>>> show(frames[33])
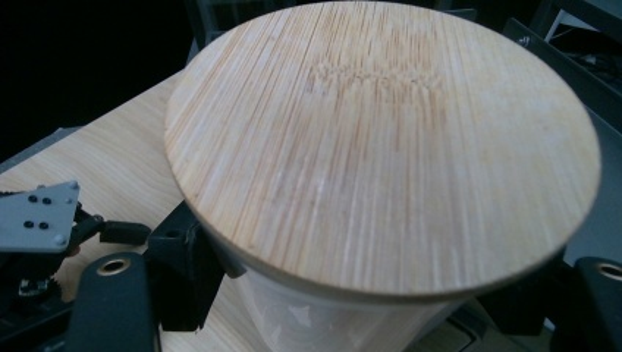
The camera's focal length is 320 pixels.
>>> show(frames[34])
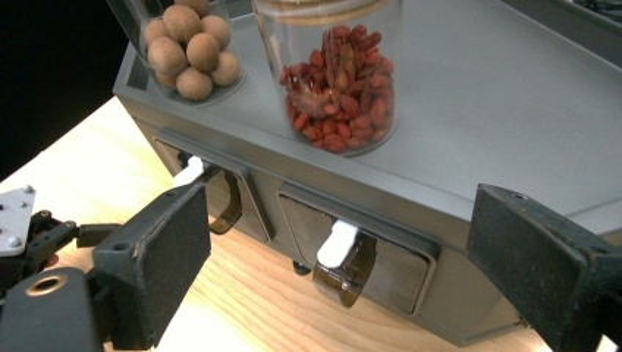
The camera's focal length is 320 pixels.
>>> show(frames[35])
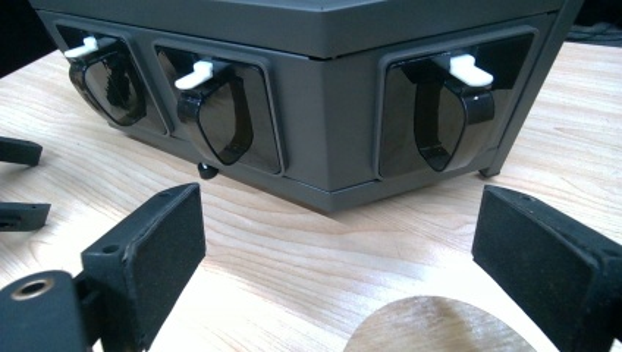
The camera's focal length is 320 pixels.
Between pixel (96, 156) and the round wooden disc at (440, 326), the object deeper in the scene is pixel (96, 156).
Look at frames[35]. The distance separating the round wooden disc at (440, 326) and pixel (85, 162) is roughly 34 cm.
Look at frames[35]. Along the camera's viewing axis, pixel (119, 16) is 19 cm out.
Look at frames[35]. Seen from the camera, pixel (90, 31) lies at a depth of 21 cm.
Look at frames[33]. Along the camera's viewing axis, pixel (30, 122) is 69 cm out.
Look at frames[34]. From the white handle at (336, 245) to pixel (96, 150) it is 40 cm.
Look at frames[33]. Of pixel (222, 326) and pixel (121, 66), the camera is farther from pixel (121, 66).
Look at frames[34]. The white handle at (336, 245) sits 15 cm from the camera.
